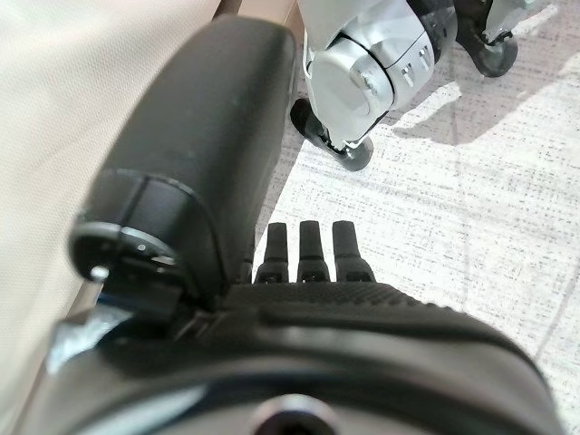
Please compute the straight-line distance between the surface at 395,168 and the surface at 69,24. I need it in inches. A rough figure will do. about 20in
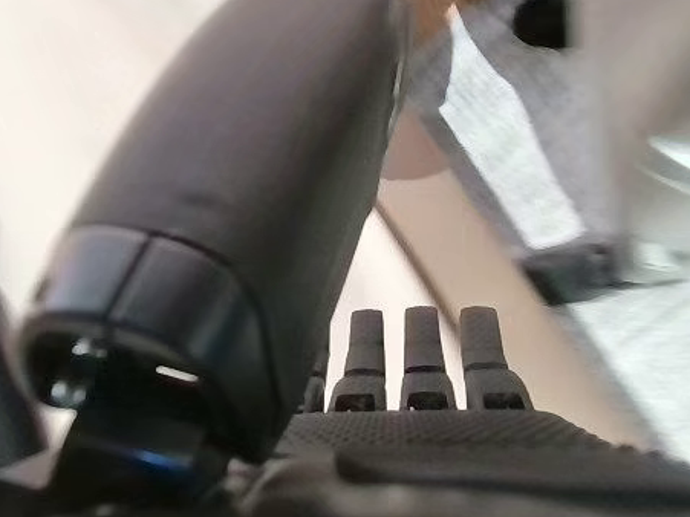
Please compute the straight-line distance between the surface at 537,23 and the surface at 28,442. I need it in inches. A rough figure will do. about 27in
